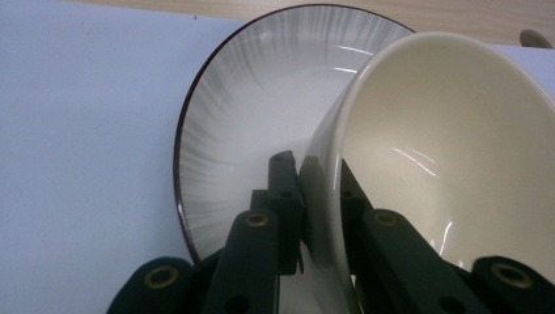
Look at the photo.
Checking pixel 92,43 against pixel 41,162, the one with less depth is pixel 41,162.
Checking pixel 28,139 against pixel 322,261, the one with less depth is pixel 322,261.
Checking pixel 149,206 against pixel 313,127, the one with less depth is pixel 149,206.
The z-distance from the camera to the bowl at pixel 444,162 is 5.2in.
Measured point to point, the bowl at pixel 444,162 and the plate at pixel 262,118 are 3.5in apart.
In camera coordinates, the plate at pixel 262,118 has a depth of 5.8in.
